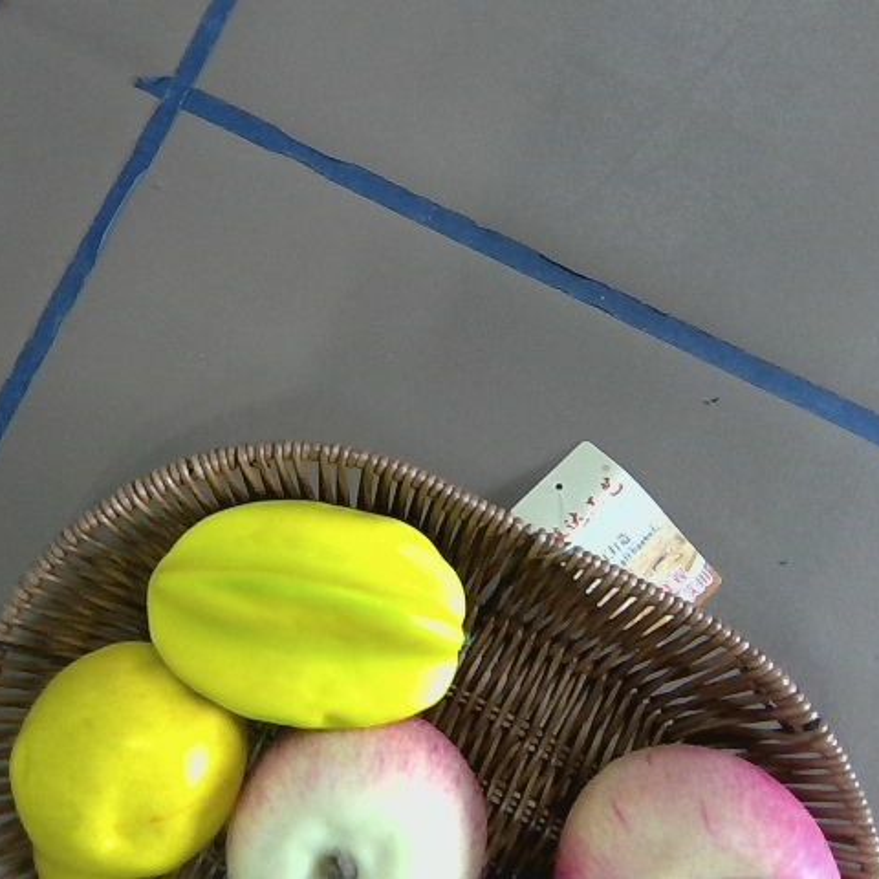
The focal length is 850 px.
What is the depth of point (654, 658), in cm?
29.1
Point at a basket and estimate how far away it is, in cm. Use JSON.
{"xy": [586, 667], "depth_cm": 30.5}
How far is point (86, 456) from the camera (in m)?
0.335
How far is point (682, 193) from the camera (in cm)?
32.3
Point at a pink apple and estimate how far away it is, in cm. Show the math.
Position in the image: (372, 801)
Edges: (240, 798), (482, 798)
Size in the image = 482 - 240 = 242 px
Actual size ~ 7.5 cm
Distance from the camera = focal length * actual size / size in the image = 850 * 7.5 / 242 = 26.3 cm
